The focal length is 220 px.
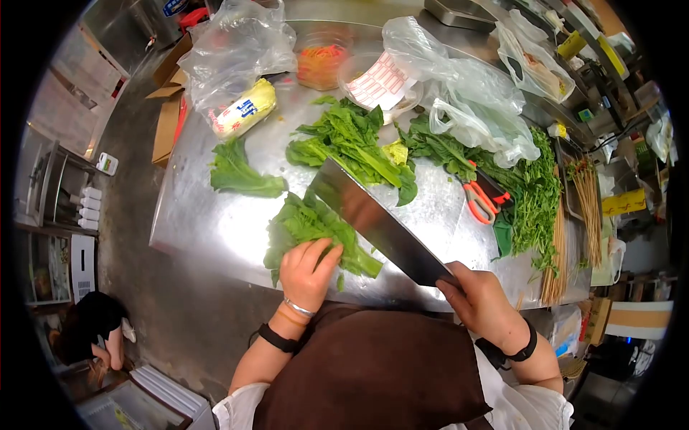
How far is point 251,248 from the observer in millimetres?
395

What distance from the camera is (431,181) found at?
1.430 ft

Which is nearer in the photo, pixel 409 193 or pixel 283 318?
pixel 283 318

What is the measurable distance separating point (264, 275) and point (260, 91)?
382mm

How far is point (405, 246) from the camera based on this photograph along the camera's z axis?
41.4 cm

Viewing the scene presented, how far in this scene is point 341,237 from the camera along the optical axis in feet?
1.224

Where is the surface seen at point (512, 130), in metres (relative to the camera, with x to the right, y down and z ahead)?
(0.399, -0.212, 0.394)

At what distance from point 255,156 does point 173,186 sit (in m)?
0.225

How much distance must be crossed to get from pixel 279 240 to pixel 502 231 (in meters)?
0.477

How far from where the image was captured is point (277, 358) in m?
0.294

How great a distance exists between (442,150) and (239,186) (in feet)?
1.345

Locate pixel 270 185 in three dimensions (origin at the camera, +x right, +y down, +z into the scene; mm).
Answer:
(-144, -59, 384)

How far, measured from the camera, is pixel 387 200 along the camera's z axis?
0.423m

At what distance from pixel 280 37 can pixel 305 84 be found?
152 millimetres

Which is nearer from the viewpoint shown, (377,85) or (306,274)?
(306,274)

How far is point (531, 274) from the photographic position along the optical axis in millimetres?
414

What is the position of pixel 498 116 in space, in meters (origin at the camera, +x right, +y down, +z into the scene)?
(0.356, -0.241, 0.394)

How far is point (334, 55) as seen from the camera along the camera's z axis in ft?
1.324

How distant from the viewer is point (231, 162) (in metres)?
0.367

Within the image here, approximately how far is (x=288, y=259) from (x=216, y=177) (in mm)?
214
